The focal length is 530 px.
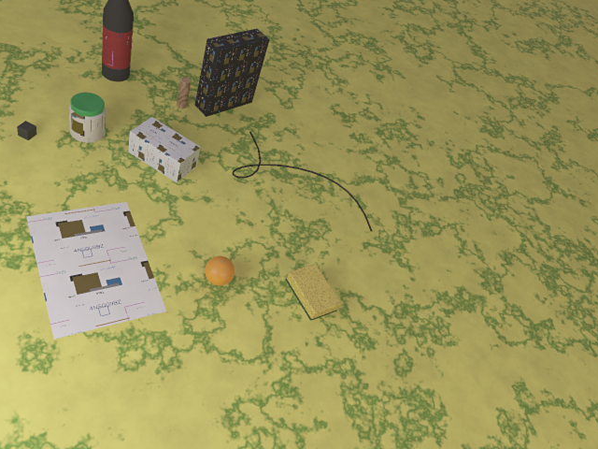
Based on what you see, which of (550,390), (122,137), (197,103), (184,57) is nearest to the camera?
(550,390)

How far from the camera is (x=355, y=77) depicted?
6.018ft

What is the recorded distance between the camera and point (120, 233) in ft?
3.69

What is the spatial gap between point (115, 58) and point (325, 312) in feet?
2.87

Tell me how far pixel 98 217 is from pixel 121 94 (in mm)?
447

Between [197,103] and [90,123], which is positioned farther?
[197,103]

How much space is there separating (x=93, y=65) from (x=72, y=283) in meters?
0.73

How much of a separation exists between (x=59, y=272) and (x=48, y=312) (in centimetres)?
9.2

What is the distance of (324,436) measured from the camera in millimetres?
973

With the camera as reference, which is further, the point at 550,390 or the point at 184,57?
the point at 184,57

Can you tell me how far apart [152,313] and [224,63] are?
68.4cm

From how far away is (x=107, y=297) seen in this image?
40.14 inches

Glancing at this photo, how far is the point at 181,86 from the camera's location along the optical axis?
1403 mm

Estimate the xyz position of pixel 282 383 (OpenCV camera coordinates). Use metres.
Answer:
(-0.032, 0.305, 1.015)

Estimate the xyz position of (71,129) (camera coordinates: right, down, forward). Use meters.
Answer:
(-0.547, -0.228, 1.247)

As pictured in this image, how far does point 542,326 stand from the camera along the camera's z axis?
1320 millimetres

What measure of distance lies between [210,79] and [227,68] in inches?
2.03

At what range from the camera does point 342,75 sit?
5.963ft

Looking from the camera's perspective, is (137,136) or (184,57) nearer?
(137,136)

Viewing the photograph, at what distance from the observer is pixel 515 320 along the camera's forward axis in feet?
4.29

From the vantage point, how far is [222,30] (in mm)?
1785

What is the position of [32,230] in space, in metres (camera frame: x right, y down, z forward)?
(-0.550, 0.012, 1.065)

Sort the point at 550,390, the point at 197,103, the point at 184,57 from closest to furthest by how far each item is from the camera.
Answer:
the point at 550,390, the point at 197,103, the point at 184,57
